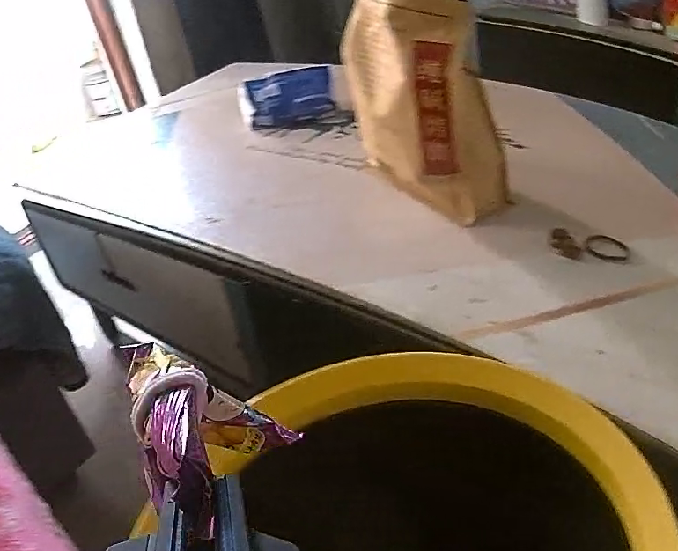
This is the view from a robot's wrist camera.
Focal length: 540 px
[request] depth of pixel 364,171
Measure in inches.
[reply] 28 inches
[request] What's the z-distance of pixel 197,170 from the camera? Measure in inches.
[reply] 31 inches
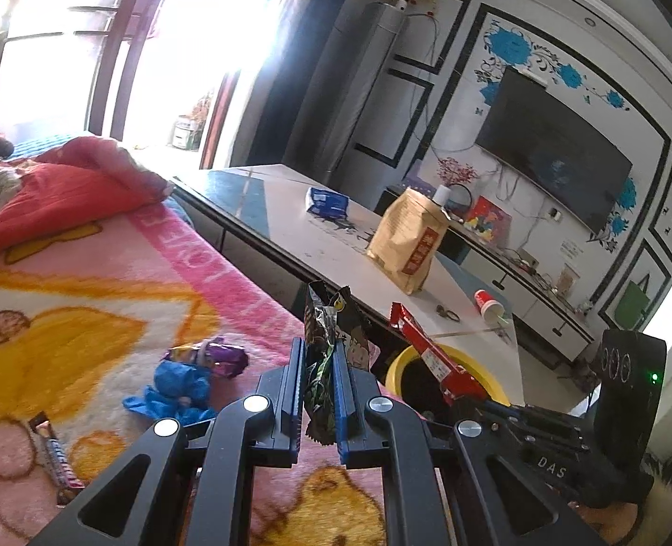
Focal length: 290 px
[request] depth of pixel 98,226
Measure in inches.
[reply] 12 inches
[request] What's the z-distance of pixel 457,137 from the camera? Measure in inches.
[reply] 77 inches
